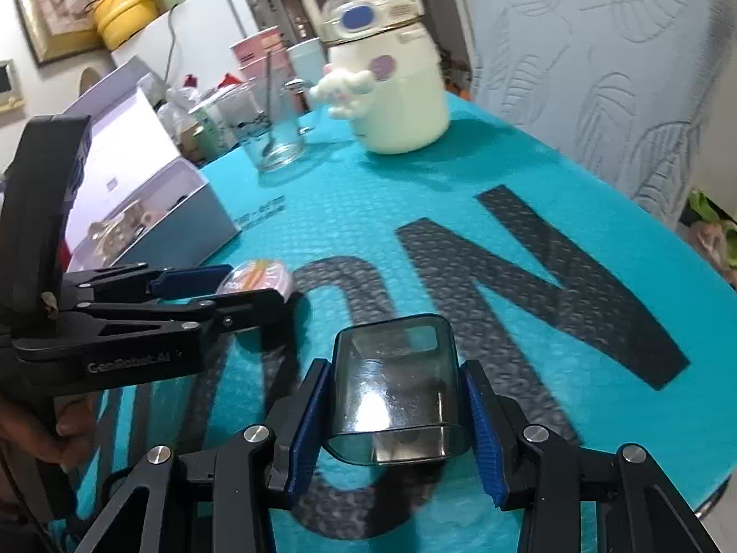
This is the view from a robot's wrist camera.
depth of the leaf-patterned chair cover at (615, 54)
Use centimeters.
23.0 centimeters.
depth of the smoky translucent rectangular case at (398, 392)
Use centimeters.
9.6 centimeters.
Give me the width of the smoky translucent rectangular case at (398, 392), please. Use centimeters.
3.9 centimeters.
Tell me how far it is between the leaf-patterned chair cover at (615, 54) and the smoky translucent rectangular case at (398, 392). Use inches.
14.0 inches.
